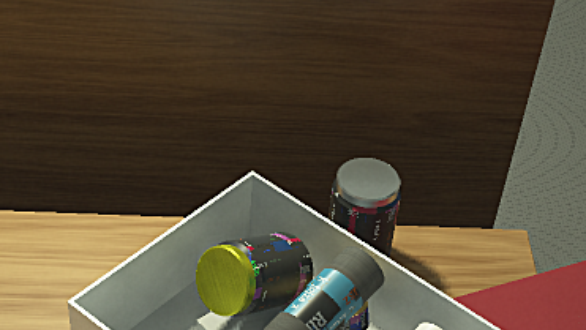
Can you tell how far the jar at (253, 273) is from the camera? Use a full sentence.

Seen from the camera, the jar at (253, 273) lies at a depth of 1.22 m.

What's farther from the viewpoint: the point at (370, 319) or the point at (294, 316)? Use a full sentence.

Comparing the point at (370, 319) with the point at (294, 316), the object at greater depth is the point at (370, 319).

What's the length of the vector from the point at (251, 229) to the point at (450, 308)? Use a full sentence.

A string stretched from the point at (251, 229) to the point at (450, 308) would measure 0.32 m.

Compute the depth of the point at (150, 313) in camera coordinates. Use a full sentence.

Looking through the camera, the point at (150, 313) is about 1.34 m away.

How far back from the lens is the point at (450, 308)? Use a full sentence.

The point at (450, 308) appears at a camera distance of 1.24 m.

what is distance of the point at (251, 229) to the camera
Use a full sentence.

The range from the camera to the point at (251, 229) is 1.44 m.

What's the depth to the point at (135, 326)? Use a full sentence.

From the viewpoint of this photo, the point at (135, 326) is 1.33 m away.

